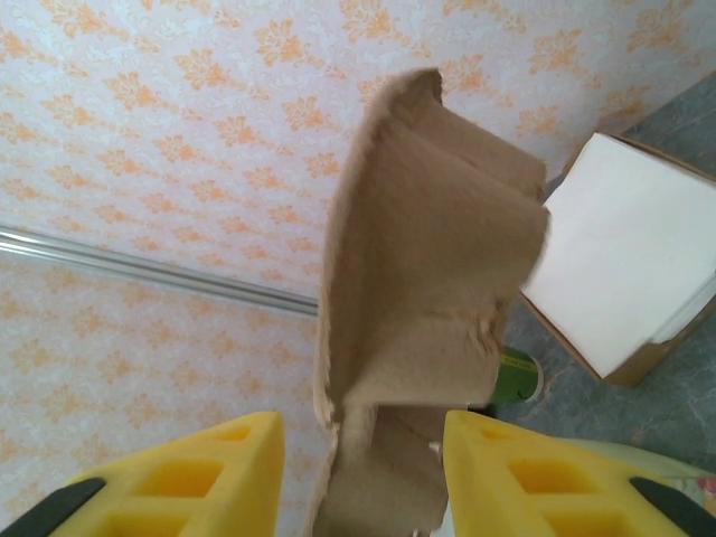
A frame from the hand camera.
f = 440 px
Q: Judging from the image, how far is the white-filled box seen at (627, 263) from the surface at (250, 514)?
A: 0.476 m
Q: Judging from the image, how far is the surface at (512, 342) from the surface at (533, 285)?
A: 0.108 m
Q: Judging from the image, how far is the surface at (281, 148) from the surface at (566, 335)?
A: 0.418 m
